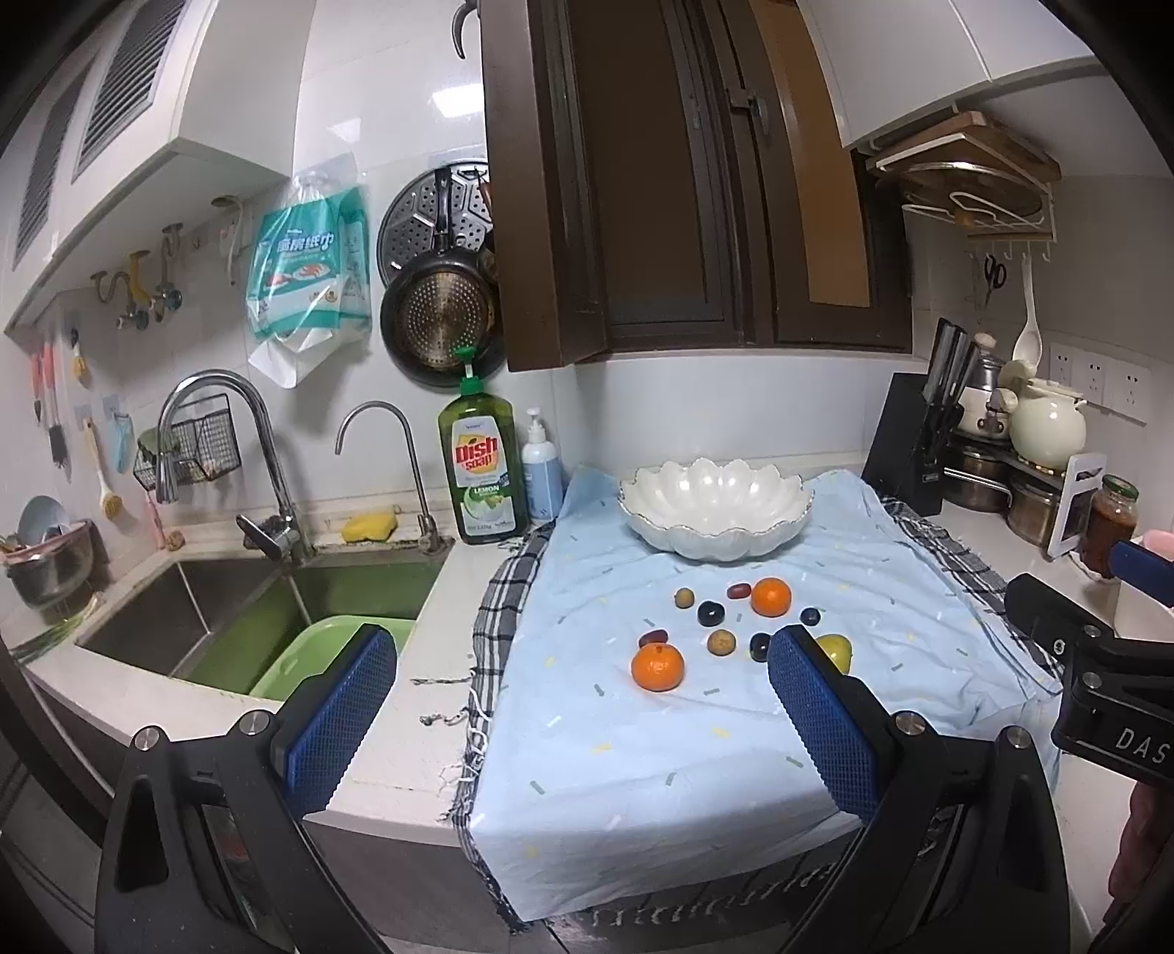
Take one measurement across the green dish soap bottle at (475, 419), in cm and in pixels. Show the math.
Physical span ~ 29.4 cm
Edges: (463, 348), (496, 541)
Apparent span = sqrt((496 - 463)**2 + (541 - 348)**2) = 196 px
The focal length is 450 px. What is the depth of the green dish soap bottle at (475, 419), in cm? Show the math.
Depth = focal length * physical span / apparent span = 450 * 29.4 / 196 = 67.5 cm
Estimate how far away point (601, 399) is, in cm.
72.5
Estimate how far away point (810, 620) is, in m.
0.419
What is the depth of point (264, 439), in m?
0.623
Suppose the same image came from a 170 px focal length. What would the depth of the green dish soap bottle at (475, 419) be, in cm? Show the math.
Depth = focal length * physical span / apparent span = 170 * 29.4 / 196 = 25.5 cm
